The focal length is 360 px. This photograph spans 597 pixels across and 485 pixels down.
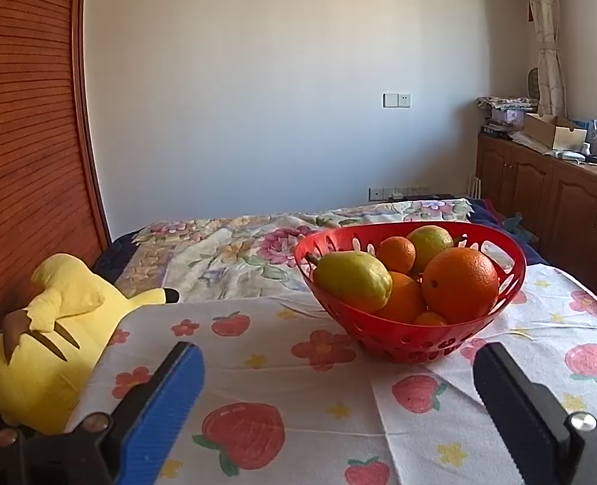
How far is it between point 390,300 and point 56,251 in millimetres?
968

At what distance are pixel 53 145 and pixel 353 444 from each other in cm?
109.2

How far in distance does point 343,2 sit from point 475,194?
1516 mm

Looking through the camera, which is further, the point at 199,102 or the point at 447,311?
the point at 199,102

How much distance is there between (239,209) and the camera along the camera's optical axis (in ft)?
7.420

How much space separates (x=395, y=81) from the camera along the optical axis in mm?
1976

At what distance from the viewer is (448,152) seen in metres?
2.176

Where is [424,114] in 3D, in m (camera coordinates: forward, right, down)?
(2.068, 0.773, -0.811)

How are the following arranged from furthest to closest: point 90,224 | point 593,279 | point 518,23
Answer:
point 518,23
point 593,279
point 90,224

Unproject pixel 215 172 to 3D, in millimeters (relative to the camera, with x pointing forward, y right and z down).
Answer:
(2152, -510, -426)

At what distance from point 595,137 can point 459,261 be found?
1.826 m

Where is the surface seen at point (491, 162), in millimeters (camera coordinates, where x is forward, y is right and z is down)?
(2016, 1205, -516)

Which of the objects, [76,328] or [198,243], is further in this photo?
[198,243]

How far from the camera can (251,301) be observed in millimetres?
482

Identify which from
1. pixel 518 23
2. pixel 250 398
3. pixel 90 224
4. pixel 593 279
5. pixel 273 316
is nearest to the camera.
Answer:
pixel 250 398

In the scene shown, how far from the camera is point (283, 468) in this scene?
0.818 feet

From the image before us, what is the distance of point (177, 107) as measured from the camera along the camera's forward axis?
6.453 feet

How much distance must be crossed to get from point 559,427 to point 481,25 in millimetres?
2519

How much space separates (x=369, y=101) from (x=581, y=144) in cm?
125.0

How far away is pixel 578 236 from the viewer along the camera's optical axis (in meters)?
1.321

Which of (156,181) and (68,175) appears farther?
(156,181)

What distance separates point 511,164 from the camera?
180.0 centimetres

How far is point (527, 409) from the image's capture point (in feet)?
0.228
